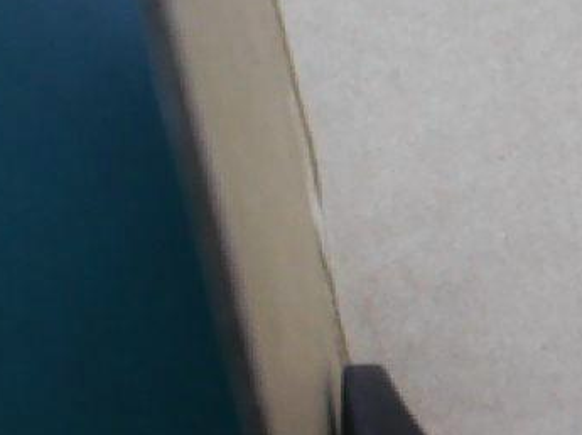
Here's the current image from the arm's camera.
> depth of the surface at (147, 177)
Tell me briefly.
That's 18.5 cm.
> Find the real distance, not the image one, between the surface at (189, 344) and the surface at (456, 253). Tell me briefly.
Estimated: 6.5 cm.
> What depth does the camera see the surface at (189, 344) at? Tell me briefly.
The camera is 19.4 cm from the surface at (189, 344).
